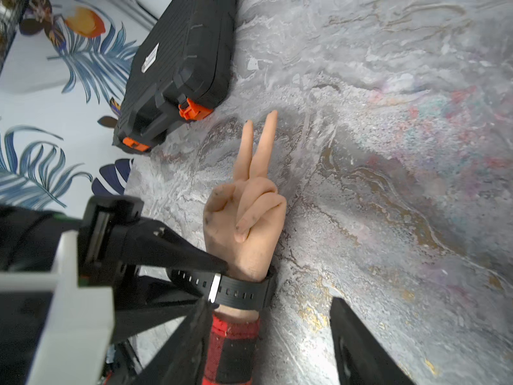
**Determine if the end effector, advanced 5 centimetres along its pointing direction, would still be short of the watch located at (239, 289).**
yes

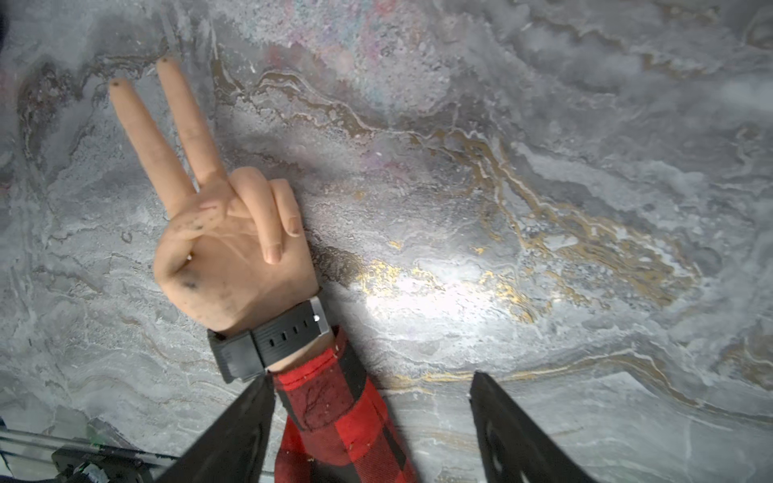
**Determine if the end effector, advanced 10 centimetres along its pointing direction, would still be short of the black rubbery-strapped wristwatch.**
no

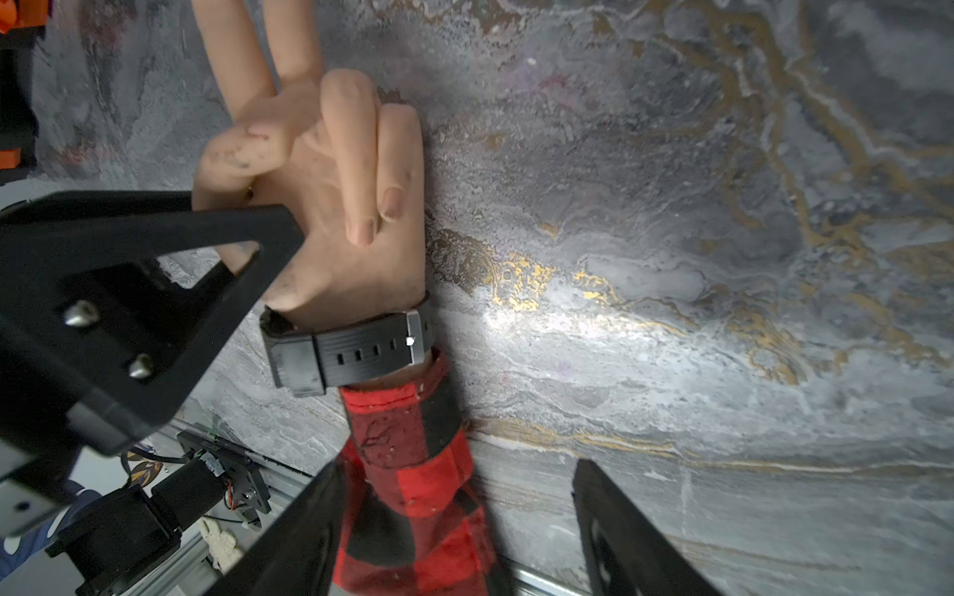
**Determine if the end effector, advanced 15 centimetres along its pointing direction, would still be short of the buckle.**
no

